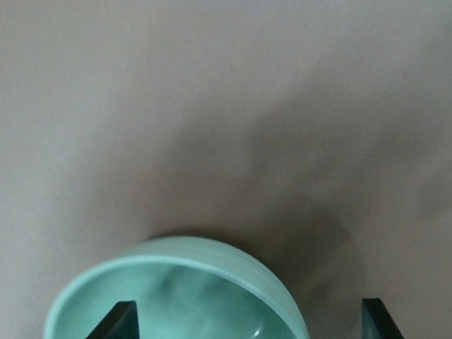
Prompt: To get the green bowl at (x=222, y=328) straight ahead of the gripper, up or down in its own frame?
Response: down

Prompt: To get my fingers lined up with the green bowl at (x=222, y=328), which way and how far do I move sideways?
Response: left 2.0 cm

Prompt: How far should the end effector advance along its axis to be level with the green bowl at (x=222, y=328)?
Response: around 5.5 cm

